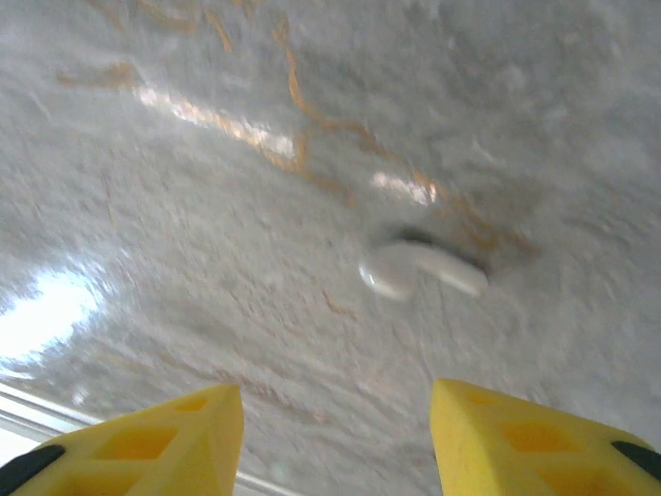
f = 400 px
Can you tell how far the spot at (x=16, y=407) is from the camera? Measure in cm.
24.8
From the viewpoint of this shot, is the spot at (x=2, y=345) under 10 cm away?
Nope.
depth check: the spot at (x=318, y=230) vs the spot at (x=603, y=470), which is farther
spot at (x=318, y=230)
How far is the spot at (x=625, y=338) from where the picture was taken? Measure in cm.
10.7
